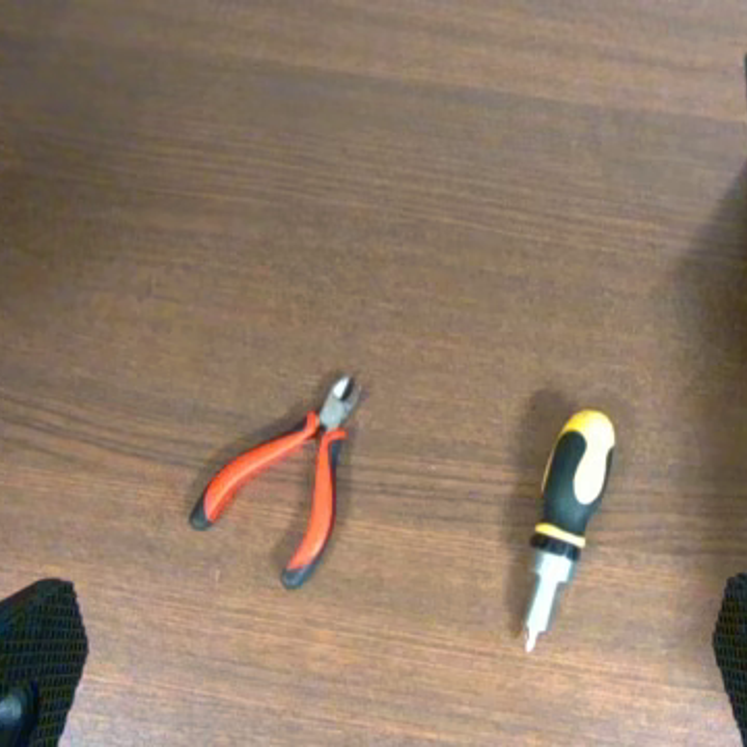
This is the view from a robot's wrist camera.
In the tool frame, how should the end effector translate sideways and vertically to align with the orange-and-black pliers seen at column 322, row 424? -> left 4.2 cm / down 10.6 cm
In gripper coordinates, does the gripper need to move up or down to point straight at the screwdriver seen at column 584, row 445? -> down
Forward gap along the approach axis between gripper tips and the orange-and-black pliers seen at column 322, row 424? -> 23.4 cm
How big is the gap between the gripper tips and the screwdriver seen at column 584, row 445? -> 25.1 cm
